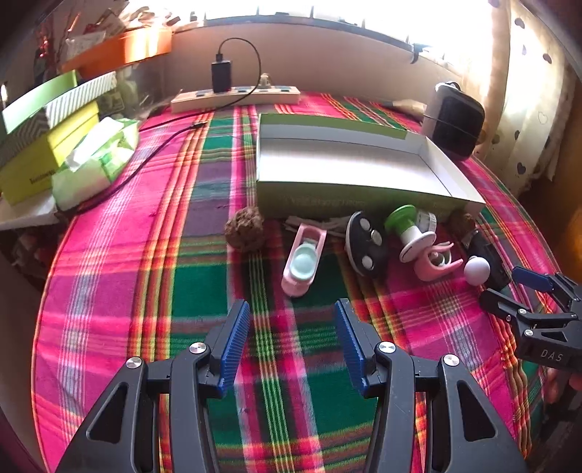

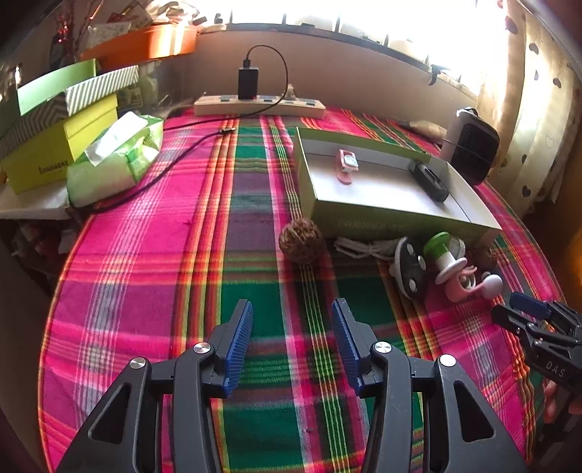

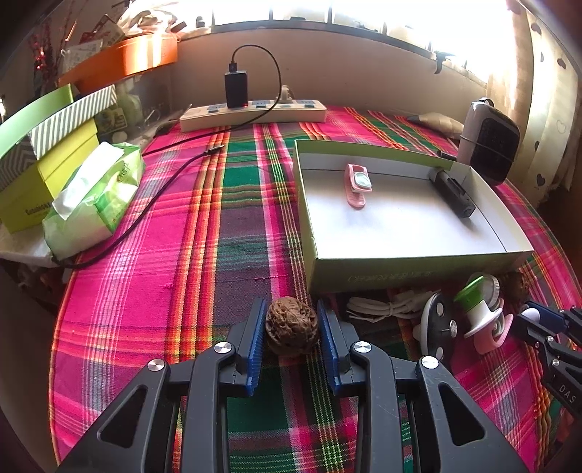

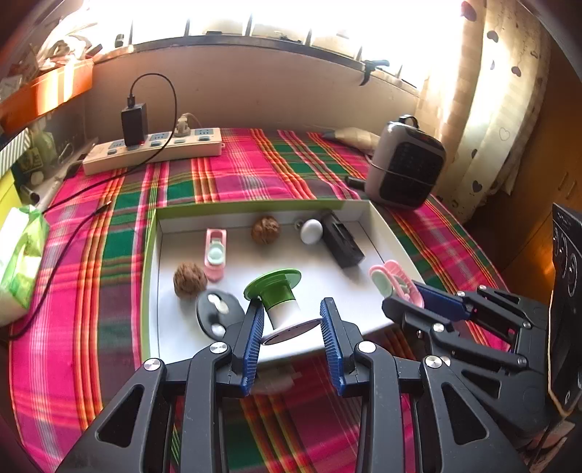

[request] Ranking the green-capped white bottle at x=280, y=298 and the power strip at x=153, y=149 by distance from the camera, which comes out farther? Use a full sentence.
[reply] Of the green-capped white bottle at x=280, y=298 and the power strip at x=153, y=149, the more remote from the camera is the power strip.
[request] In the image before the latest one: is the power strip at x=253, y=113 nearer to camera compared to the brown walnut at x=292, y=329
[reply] no
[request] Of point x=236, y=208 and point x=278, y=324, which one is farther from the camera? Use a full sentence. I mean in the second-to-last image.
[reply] When point x=278, y=324 and point x=236, y=208 are compared by camera distance, the farther is point x=236, y=208.
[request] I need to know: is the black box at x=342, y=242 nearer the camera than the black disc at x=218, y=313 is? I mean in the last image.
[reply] no
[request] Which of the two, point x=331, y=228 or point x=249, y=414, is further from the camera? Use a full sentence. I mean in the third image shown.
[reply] Of point x=331, y=228 and point x=249, y=414, the one farther from the camera is point x=331, y=228.
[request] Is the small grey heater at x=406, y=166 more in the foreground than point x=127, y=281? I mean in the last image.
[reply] no
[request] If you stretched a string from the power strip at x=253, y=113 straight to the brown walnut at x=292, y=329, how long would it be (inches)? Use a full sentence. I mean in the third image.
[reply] The distance of the power strip at x=253, y=113 from the brown walnut at x=292, y=329 is about 13.4 in.
